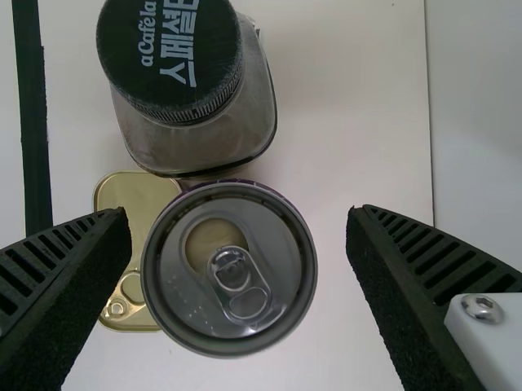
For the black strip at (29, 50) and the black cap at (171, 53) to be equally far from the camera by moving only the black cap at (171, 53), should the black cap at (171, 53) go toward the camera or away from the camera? Away from the camera
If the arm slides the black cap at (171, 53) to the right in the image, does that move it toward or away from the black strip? Away from
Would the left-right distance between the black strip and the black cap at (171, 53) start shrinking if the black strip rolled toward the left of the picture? No
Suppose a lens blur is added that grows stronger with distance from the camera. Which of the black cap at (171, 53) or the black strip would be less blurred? The black cap
